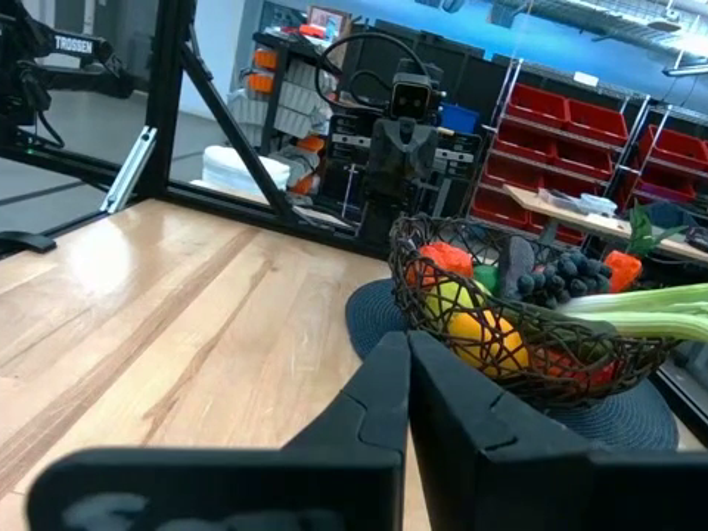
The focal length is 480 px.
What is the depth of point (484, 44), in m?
4.314
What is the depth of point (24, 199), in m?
2.521
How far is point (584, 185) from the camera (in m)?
3.648
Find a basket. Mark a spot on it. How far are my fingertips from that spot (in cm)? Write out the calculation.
Where the fingertips would meet: pixel (403, 348), depth ≈ 10.9 cm
Basket: pixel (556, 359), depth ≈ 38.8 cm
Forward = object depth − fingertip depth = 38.8 − 10.9 = 27.9 cm
Right of the fingertips ≈ 15.3 cm
Down from the fingertips ≈ 5.6 cm
Total distance = √(forward² + right² + down²) = √(27.9² + 15.3² + 5.6²) = 32.3 cm
